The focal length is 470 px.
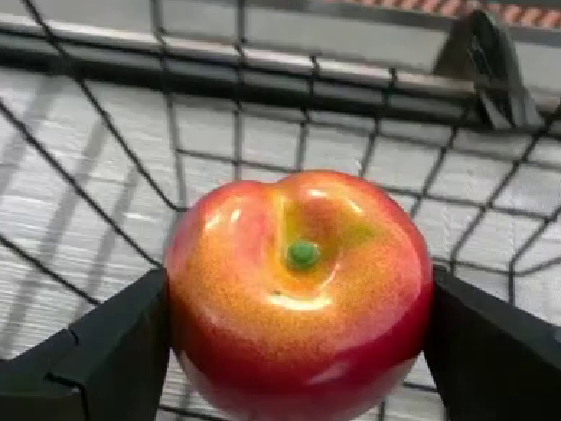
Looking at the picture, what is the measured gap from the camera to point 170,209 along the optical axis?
0.22m

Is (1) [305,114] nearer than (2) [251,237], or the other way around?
(2) [251,237]

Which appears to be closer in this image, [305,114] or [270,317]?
[270,317]

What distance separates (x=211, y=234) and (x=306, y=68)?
0.17m

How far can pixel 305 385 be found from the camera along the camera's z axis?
0.281ft

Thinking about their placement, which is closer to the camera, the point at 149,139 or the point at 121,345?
the point at 121,345

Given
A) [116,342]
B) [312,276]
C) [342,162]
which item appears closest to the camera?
[116,342]

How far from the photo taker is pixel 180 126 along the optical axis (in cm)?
24.0

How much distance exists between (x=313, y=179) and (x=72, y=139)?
17.3 cm

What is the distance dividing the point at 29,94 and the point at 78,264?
10.8cm

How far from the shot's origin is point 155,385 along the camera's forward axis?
8.6 centimetres

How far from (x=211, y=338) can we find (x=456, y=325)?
4.7cm

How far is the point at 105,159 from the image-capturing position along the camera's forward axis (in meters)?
0.23

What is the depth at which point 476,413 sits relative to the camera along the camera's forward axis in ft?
0.28

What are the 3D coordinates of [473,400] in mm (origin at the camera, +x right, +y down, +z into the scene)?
(35, 35, 86)

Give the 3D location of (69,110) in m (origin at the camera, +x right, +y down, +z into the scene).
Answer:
(-0.111, -0.053, 0.243)

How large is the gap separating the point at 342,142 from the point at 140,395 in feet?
0.59

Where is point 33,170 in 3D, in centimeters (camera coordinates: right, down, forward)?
(-12.1, -1.9, 22.5)

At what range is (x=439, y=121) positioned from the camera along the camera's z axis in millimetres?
239

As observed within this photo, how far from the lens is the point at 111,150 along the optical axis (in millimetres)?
231

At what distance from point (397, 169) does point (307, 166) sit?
0.04 metres

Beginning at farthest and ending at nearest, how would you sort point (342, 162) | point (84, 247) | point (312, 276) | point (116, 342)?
point (342, 162) > point (84, 247) > point (312, 276) > point (116, 342)

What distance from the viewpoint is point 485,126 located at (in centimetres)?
23.2
